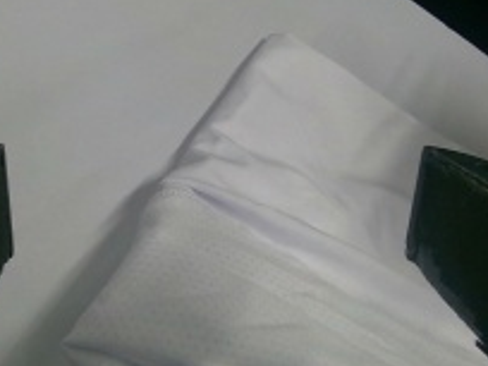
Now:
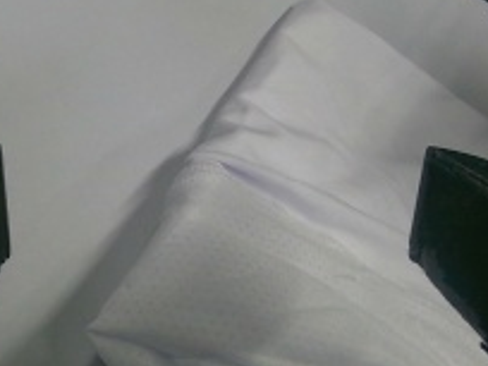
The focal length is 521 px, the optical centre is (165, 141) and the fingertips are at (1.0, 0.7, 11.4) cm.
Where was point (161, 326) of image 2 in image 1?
[130, 338]
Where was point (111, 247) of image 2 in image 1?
[86, 268]
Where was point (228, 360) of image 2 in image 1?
out of view
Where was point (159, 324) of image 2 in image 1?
[128, 336]
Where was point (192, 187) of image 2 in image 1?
[164, 211]
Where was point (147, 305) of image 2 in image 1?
[117, 319]
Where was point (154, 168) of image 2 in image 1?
[128, 194]
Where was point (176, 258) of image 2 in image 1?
[145, 275]
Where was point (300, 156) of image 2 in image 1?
[267, 182]
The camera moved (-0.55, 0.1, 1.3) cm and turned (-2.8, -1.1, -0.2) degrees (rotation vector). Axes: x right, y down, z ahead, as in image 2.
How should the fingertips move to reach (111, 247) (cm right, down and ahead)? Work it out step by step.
Same point in image 1: (86, 268)
Lens distortion: small
Without the rotation = (86, 268) rotated by (2.8, 1.1, 0.2) degrees = (97, 241)
Parallax in x = 97 − 111 = -14 px
Pixels from centre = 97 − 165 = -68 px
Depth = (focal length × move right − pixels from centre × move ahead) ÷ parallax = (521 × (-0.55) − (-68) × 1.3) ÷ (-14) = (-286.55 − (-88.4)) ÷ (-14) = -198.15 ÷ (-14) = 14.2 cm
Right of the camera = (x − centre x) × depth ÷ focal length = (111 − 165) × 14.2 ÷ 521 = -1.5 cm
Down from the camera = (y − centre y) × depth ÷ focal length = (247 − 141) × 14.2 ÷ 521 = 2.9 cm
From the fingertips = (right, down, depth) − fingertips = (-1.5, 2.9, 14.2) − (1.0, 0.7, 11.4) = (-2.5, 2.2, 2.8) cm
Between the fingers? no
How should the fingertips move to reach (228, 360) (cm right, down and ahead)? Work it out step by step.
Same point in image 1: out of view, so can't triangulate
Estimated depth ≈ 13.6 cm
Right of the camera = (x − centre x) × depth ÷ focal length = (228 − 165) × 13.6 ÷ 521 = 1.6 cm
Down from the camera = (y − centre y) × depth ÷ focal length = (360 − 141) × 13.6 ÷ 521 = 5.7 cm
From the fingertips = (right, down, depth) − fingertips = (1.6, 5.7, 13.6) − (1.0, 0.7, 11.4) = (0.6, 5.0, 2.2) cm
Between the fingers? no
